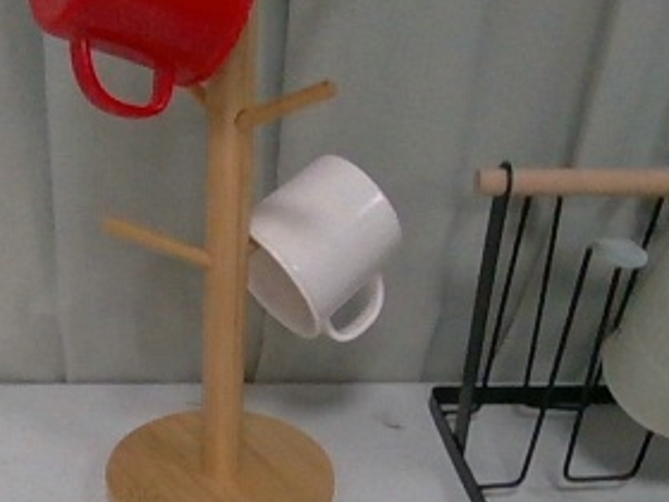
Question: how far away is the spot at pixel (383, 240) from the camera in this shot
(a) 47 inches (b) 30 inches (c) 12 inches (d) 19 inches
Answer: (d) 19 inches

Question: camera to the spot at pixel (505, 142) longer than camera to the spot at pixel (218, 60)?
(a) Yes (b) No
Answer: (a) Yes

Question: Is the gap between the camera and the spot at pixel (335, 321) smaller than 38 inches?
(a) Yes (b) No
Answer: (a) Yes

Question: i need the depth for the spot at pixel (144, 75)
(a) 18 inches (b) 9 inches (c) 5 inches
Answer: (a) 18 inches

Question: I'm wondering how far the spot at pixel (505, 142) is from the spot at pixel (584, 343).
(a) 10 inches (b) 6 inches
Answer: (b) 6 inches

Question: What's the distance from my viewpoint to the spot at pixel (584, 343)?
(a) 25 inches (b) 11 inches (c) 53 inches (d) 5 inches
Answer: (a) 25 inches

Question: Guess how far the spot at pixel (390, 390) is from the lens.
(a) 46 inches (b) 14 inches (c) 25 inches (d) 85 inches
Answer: (c) 25 inches

